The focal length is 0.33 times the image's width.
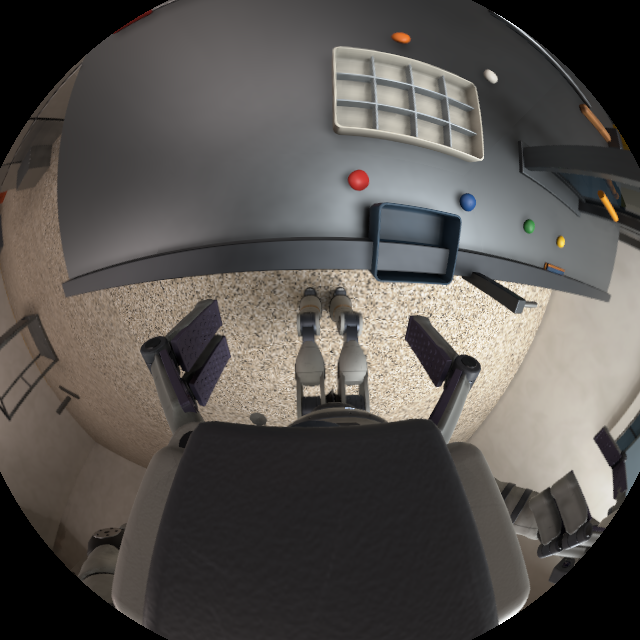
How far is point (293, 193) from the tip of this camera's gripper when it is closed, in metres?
0.208

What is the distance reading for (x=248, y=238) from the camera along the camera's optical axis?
27.3 cm

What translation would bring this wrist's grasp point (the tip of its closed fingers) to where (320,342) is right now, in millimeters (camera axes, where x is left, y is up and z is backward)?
(-6, -139, -1235)

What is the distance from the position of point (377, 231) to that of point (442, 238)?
0.404 feet

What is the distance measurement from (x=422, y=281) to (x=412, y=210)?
10.2 centimetres

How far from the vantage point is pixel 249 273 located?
113.3 centimetres

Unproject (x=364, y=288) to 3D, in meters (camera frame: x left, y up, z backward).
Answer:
(-0.255, 0.180, -1.194)

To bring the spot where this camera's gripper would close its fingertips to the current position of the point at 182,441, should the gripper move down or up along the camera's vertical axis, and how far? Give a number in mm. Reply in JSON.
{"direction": "down", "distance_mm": 24}

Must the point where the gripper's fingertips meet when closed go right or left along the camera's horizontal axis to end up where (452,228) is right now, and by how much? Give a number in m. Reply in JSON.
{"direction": "right", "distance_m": 0.187}

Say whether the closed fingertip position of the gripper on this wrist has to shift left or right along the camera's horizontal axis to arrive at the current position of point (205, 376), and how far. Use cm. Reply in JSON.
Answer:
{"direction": "left", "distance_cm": 6.1}

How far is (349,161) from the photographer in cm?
22.4

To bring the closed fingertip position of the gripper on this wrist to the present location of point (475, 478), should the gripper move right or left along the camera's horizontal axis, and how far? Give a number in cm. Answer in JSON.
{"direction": "right", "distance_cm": 3.5}

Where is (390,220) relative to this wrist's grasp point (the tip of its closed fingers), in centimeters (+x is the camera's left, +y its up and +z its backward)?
(-10.0, 14.3, -12.9)

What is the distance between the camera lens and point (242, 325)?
1.295m

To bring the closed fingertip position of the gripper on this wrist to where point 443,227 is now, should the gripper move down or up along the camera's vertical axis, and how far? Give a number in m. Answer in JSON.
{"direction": "up", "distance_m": 0.143}

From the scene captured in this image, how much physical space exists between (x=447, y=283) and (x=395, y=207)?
12.7 centimetres

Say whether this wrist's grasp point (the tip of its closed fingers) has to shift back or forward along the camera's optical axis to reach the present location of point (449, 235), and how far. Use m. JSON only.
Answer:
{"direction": "forward", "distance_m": 0.115}

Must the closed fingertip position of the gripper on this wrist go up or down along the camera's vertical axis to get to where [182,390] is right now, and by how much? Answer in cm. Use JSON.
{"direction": "down", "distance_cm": 1.7}

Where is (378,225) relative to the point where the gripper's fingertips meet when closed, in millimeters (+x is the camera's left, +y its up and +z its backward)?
(-71, 115, -92)

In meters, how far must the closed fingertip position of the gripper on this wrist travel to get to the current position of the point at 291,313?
1.142
